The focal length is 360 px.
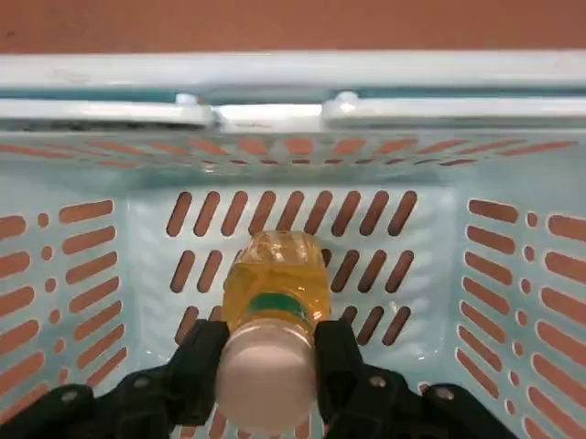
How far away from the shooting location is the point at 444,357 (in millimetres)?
289

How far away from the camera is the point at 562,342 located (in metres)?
0.176

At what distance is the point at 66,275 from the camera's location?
0.215 meters

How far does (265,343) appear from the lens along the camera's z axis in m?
0.116

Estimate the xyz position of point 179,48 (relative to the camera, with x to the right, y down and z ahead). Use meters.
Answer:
(-0.086, -0.130, 0.260)

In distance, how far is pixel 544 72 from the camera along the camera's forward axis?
0.294ft

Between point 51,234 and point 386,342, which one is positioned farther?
point 386,342

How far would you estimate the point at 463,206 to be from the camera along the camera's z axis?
0.263 meters

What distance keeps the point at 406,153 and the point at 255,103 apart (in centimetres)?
9.5

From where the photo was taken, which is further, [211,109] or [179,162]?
[179,162]

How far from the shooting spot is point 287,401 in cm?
11.9

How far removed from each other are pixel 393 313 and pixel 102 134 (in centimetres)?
25.3

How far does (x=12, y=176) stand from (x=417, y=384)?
303mm

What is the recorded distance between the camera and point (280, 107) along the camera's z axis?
103mm

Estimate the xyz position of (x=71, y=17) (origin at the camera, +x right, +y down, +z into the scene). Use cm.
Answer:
(-16.4, -15.1, 25.7)

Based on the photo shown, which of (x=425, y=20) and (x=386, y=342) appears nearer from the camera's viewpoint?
(x=425, y=20)

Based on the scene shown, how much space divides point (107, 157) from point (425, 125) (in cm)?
16.0

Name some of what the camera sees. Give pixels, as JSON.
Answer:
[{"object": "juice bottle", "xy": [272, 298]}]
